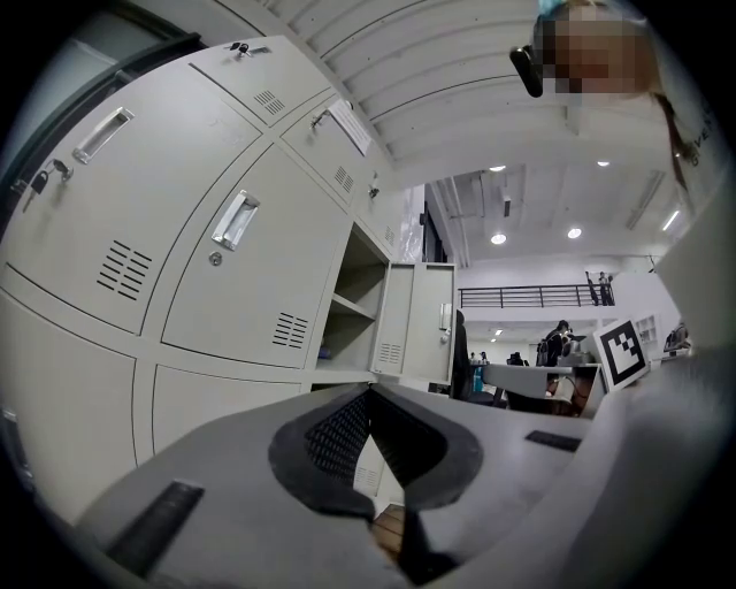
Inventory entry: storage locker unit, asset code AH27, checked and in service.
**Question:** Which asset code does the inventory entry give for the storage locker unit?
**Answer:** The entry gives the asset code AH27.

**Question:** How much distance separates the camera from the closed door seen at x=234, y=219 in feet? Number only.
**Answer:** 0.8

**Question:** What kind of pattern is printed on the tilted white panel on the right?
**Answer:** A black-and-white square marker pattern.

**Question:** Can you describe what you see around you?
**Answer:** A bank of pale metal lockers fills the left side, with one door standing open beside some open compartments. My gripper is at the bottom, and a person with a blurred face is at the top right. Further back there are desks, a dark railing and ceiling lights.

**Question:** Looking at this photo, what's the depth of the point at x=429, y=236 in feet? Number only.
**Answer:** 14.9

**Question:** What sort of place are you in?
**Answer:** I'm in a large indoor room that looks like an office or workshop.

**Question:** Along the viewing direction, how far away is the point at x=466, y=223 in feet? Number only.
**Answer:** 16.3

